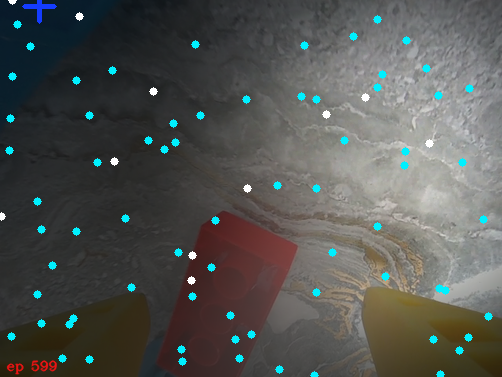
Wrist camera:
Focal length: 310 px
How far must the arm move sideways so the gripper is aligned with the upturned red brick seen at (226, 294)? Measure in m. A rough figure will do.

0.01 meters to the left

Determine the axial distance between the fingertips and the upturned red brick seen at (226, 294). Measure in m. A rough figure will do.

0.01 meters

